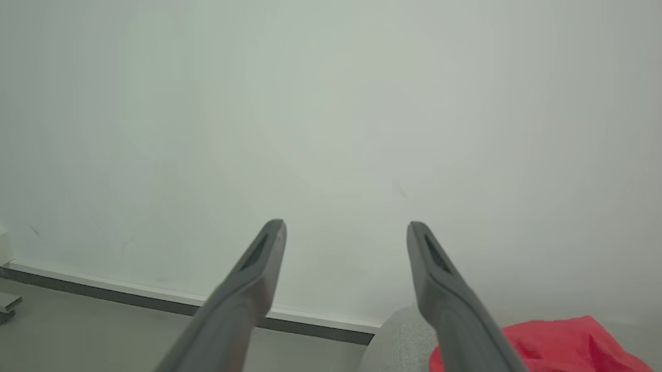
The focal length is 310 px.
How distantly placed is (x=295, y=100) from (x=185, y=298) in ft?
1.919

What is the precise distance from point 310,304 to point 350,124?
1.499 ft

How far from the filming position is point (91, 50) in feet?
2.115

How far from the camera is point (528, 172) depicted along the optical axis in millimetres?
580

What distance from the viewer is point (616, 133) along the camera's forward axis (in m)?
0.530

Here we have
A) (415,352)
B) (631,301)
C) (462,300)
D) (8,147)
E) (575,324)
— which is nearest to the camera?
(462,300)

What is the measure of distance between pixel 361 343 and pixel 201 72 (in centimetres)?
72.5

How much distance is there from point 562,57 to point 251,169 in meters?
0.614

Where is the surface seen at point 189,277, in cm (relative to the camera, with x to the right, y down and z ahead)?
(-36.1, 23.4, 79.2)

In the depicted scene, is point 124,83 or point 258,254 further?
point 124,83

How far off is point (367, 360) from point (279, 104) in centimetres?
48.3

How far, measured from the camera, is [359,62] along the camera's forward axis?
574 millimetres

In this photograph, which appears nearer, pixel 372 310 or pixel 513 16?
pixel 513 16

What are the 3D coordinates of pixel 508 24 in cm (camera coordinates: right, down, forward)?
(29.6, -27.1, 51.5)

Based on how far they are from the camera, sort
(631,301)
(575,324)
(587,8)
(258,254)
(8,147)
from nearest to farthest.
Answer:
(258,254) → (575,324) → (587,8) → (631,301) → (8,147)

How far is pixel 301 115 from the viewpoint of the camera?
0.620 metres

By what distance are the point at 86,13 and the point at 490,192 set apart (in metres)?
0.861

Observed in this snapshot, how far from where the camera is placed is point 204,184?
700mm

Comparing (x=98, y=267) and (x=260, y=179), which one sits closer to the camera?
(x=260, y=179)

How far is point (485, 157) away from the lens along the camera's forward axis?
58.6 cm

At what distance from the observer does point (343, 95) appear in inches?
23.47

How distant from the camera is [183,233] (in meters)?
0.750

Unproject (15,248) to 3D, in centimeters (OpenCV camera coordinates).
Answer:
(-86.2, 17.0, 84.7)
